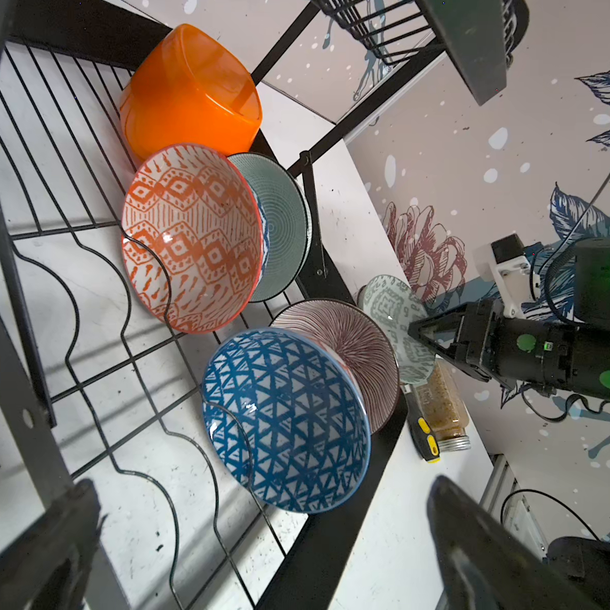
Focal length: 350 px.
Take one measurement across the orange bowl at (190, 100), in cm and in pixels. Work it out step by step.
Physical span ≈ 11.3 cm
Edge pixels: (121, 94), (255, 86)
Span in pixels = √((255 - 121)² + (94 - 86)²) = 134 px
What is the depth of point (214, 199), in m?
0.263
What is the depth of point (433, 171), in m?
0.714
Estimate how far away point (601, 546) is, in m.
0.344
